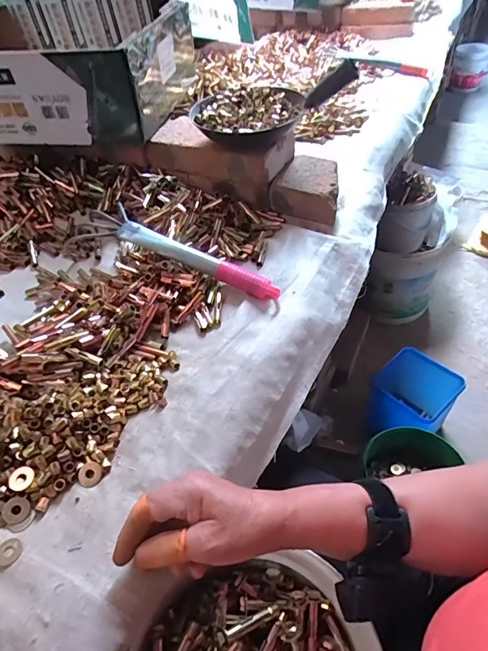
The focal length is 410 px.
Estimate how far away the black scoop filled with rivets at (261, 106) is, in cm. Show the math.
Opposite edges: (190, 120), (358, 77)
Physical size ≈ 25.9 cm
Apparent size = √((358 − 190)² + (120 − 77)²) = 173 px
Depth = focal length × physical size ÷ apparent size = 410 × 25.9 ÷ 173 = 61.4 cm
